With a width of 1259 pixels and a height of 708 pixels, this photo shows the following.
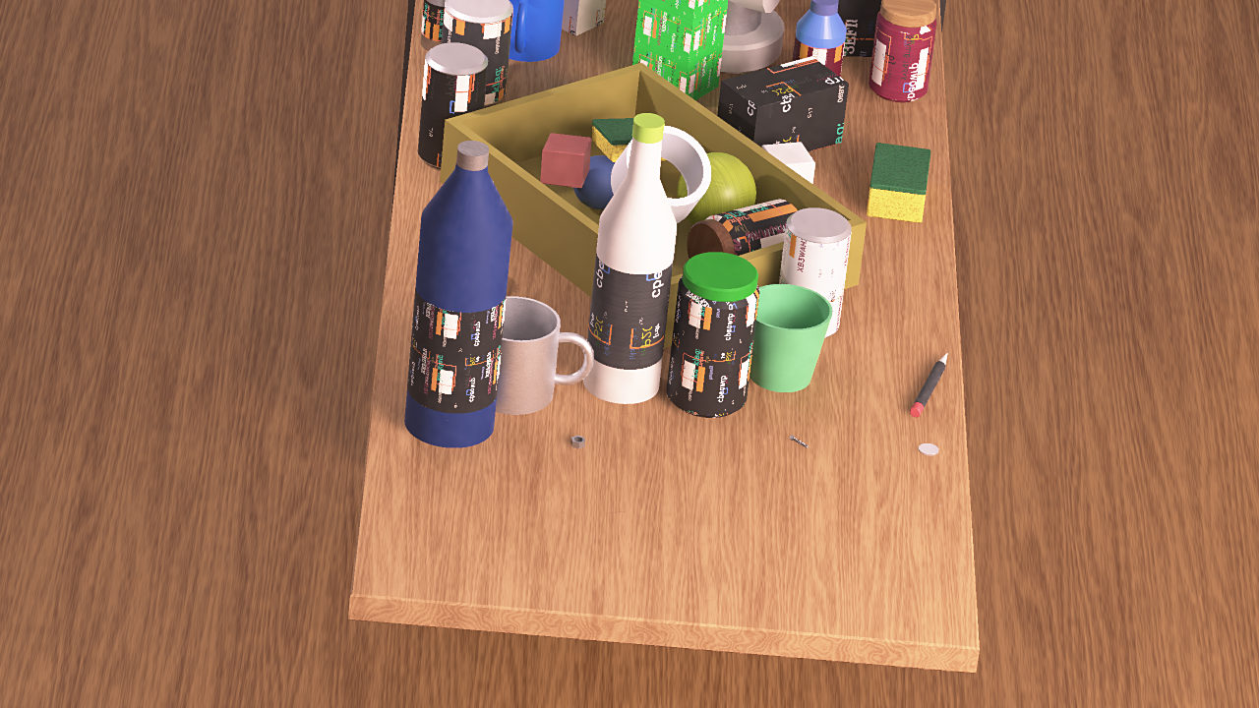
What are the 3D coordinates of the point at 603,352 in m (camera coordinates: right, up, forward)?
(-0.026, 0.001, 5.450)

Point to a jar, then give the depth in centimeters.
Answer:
(713, 334), 540.7 centimeters

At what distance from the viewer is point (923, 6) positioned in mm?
6011

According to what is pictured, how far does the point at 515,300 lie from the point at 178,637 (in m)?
1.027

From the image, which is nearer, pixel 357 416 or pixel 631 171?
pixel 631 171

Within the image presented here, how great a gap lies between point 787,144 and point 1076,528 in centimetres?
101.6

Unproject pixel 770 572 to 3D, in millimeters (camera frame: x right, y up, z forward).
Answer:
(134, -207, 5242)

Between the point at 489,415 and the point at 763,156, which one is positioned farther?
the point at 763,156

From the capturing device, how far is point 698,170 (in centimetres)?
568.9

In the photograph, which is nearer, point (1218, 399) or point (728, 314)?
point (728, 314)

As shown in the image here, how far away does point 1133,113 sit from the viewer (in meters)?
7.595

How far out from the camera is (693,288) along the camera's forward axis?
5.396 meters

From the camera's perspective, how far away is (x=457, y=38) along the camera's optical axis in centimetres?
591.1

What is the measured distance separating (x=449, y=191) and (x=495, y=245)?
6.8cm

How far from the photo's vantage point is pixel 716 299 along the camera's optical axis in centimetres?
539.0

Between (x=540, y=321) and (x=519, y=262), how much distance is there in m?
0.230

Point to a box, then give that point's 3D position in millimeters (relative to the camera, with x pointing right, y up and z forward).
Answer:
[787,104], at (168, 265, 5881)

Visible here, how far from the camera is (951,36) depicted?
7736 millimetres

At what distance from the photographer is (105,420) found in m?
6.703
